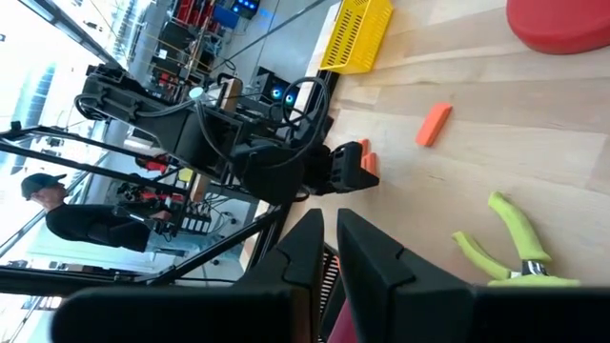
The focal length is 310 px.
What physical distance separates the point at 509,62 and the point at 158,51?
5.498 m

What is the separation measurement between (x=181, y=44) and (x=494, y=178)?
18.477ft

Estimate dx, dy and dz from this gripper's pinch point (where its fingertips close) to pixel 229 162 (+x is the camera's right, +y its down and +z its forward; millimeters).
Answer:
(-89, -26, 219)

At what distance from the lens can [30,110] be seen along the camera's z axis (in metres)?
4.038

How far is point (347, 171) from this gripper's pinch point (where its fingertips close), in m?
0.251

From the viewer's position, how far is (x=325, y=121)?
0.460 meters

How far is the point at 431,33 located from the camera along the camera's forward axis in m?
0.458

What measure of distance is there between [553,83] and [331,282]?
363 mm

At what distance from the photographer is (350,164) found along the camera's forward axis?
0.359 m

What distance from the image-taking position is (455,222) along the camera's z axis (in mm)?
339

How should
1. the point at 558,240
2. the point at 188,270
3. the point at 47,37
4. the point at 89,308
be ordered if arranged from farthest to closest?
the point at 47,37, the point at 188,270, the point at 558,240, the point at 89,308

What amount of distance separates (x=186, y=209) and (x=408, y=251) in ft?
6.768

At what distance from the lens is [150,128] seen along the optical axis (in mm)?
382

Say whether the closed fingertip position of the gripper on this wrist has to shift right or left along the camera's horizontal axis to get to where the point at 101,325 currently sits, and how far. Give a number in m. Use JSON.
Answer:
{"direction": "left", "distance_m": 0.033}

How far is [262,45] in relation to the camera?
15.932ft

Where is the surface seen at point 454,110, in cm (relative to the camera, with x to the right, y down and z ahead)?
(18.6, -7.3, 38.2)

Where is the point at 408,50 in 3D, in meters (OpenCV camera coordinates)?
(0.167, -0.192, 0.494)

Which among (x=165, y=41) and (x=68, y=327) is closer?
(x=68, y=327)

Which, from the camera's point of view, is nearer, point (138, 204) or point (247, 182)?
point (247, 182)

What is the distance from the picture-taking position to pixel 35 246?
10.744ft

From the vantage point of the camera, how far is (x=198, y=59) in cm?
520.2

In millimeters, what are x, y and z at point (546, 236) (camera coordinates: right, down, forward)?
(207, 57, 262)

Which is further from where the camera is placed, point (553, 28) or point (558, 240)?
point (553, 28)

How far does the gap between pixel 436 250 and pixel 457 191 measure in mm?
70

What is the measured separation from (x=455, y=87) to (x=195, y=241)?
1.960m

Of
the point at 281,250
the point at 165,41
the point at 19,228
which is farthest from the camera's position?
the point at 165,41

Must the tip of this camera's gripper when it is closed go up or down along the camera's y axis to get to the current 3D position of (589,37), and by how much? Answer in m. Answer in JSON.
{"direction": "up", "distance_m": 0.131}
